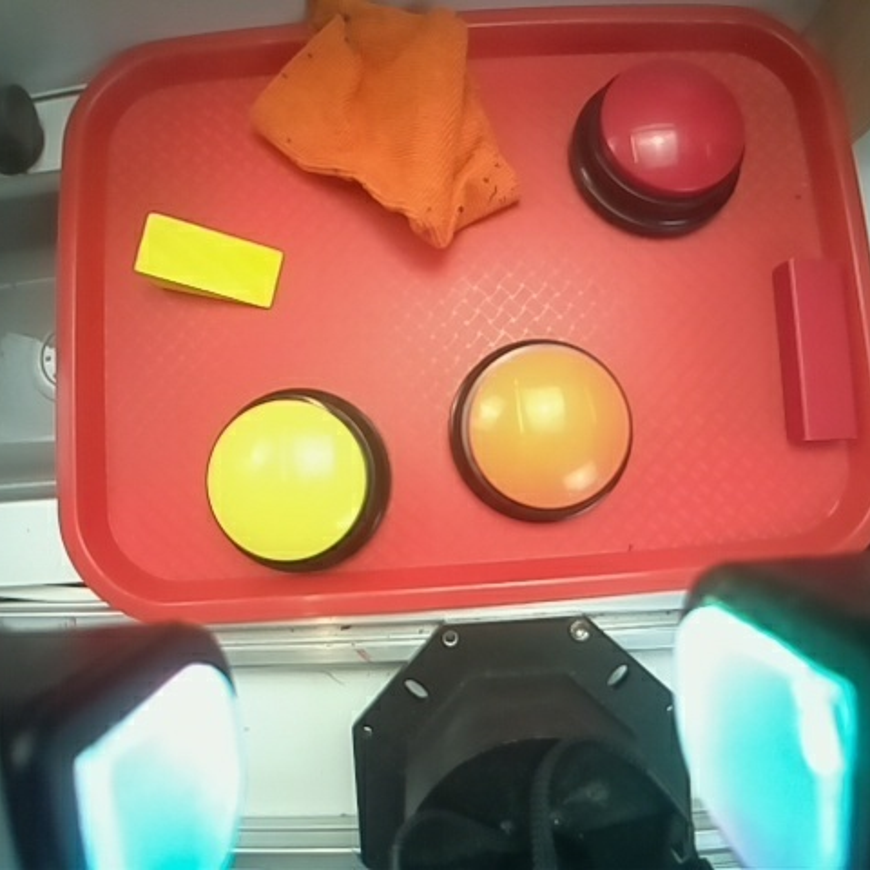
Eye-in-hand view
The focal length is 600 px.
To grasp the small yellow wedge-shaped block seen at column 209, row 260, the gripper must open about 0.032 meters.
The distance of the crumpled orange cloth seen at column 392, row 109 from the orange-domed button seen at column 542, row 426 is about 0.166 meters.
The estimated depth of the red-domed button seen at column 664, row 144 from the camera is 0.275 meters.
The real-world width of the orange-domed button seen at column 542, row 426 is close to 0.082 meters.
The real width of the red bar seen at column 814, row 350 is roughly 0.036 meters.
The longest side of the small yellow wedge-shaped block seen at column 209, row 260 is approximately 0.064 meters.
